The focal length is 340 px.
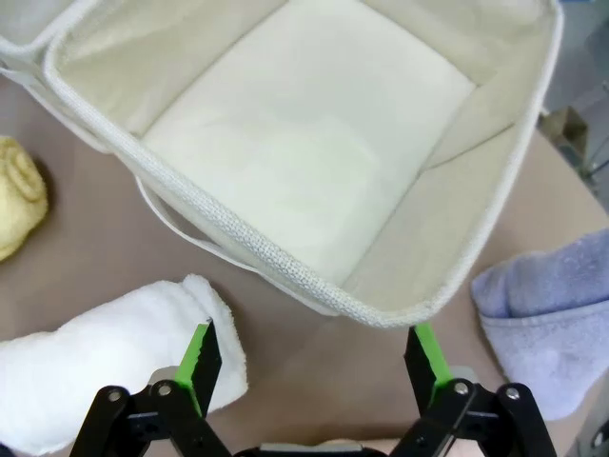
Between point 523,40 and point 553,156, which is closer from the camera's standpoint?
point 523,40

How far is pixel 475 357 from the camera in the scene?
0.265m

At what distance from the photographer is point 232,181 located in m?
0.255

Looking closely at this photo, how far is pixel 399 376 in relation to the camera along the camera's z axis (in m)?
0.254

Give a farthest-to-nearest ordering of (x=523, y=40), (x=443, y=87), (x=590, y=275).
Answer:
(x=443, y=87), (x=523, y=40), (x=590, y=275)

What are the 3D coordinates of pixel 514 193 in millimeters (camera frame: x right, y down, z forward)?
(204, -42, 296)

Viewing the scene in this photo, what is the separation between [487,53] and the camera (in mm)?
255

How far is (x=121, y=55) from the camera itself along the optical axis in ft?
0.556

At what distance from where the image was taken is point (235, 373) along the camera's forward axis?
19.9cm

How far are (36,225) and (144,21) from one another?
19.1cm

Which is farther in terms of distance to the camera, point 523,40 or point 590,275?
point 523,40

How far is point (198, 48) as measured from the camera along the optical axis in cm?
23.4

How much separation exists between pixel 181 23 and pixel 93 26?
7.7cm

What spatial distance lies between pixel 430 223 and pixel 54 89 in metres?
0.200

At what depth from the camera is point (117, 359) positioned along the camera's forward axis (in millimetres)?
160

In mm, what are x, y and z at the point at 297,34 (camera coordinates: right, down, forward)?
(-8, -187, 285)

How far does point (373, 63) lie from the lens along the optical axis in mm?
289

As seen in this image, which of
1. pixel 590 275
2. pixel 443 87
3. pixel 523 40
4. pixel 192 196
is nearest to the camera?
pixel 192 196

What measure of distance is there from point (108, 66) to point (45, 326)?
209 mm

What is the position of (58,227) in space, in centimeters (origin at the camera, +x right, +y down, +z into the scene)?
(-20.5, -0.8, 23.6)

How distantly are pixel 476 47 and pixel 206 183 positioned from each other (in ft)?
0.882

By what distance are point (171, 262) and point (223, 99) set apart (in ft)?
0.450
